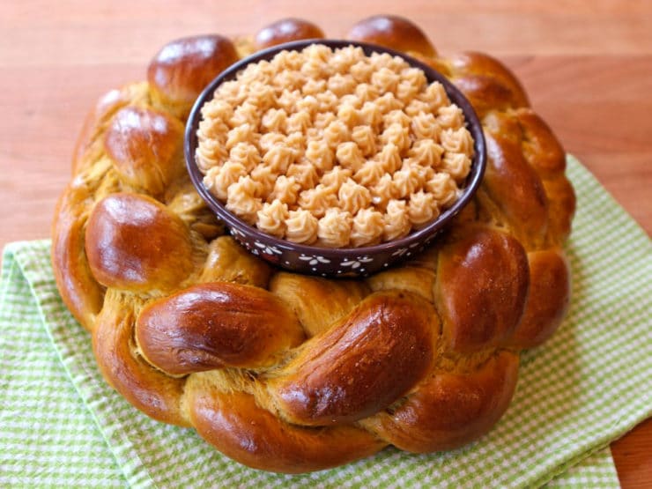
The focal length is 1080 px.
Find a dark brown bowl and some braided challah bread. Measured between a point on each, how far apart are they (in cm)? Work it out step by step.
Dark brown bowl: at (335, 255), depth ≈ 56.8 cm
Braided challah bread: at (306, 326), depth ≈ 58.0 cm
Difference across the image ≈ 4.1 cm
Depth difference = 58.0 - 56.8 = 1.2 cm
Straight-line distance = √(difference across the image² + depth difference²) = √(4.1² + 1.2²) = 4.3 cm
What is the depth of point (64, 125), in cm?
77.3
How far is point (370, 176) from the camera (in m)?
0.59
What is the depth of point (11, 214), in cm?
71.1
